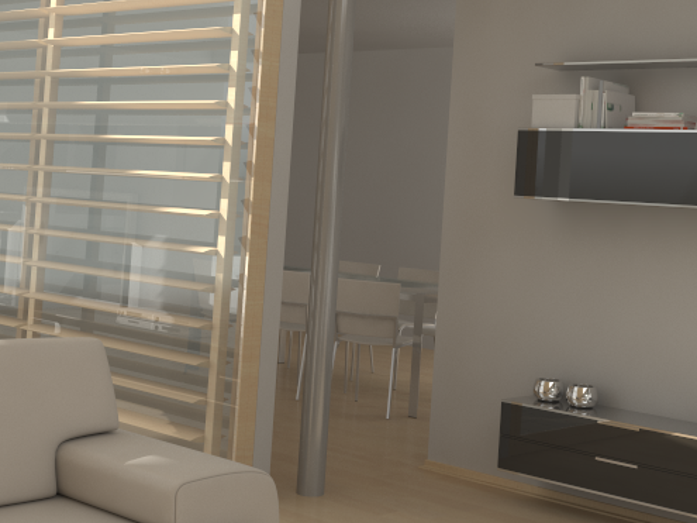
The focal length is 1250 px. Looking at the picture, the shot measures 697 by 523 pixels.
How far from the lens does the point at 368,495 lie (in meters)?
5.61

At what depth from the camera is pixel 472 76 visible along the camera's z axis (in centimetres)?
604

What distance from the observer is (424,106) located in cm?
1124

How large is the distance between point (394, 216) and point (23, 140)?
23.8 ft

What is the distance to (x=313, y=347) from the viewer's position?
5505 millimetres

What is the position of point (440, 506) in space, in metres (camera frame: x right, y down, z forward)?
(0.40, 1.05, 5.48)

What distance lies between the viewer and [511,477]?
5879 mm

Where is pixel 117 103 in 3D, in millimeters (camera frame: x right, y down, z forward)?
(-862, -591, 4682)

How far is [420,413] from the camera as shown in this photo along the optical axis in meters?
7.80

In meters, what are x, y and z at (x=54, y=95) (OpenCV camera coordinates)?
(-1.05, -0.60, 4.49)

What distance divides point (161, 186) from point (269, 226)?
1.93 ft

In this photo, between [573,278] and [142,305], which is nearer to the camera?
[142,305]

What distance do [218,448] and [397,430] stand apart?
217 cm

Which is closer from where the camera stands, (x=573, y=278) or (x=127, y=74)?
(x=127, y=74)

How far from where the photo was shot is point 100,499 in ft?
11.2

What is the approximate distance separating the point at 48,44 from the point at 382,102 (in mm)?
7329

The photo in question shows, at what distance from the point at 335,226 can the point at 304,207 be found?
6856 mm

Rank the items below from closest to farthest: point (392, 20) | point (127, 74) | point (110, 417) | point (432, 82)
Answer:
1. point (110, 417)
2. point (127, 74)
3. point (392, 20)
4. point (432, 82)

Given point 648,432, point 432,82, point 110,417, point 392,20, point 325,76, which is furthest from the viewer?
point 432,82

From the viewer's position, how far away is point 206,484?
3.27 m

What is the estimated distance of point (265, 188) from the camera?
525 cm

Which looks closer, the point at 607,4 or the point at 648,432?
the point at 648,432

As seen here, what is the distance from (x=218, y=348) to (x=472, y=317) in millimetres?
1439
